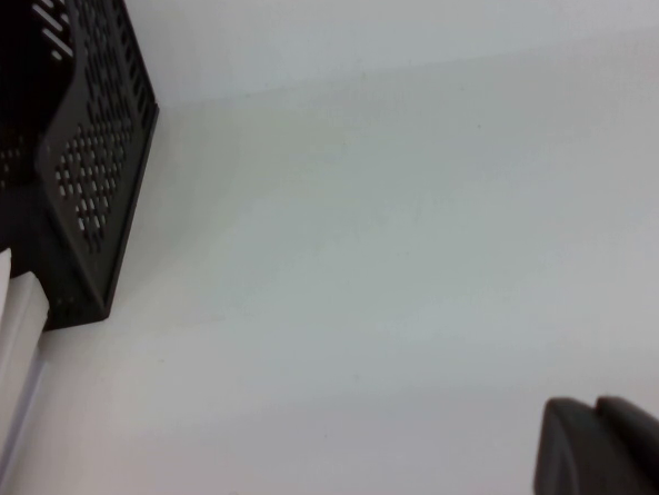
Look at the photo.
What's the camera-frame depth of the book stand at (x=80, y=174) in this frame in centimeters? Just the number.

38.3

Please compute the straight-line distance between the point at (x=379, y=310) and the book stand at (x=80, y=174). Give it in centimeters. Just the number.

18.5

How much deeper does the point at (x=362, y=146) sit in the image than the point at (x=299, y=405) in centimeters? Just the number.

17.7

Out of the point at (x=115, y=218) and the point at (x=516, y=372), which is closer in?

point at (x=516, y=372)

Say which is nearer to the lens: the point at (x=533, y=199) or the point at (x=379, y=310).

point at (x=379, y=310)

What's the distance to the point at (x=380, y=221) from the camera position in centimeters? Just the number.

42.6

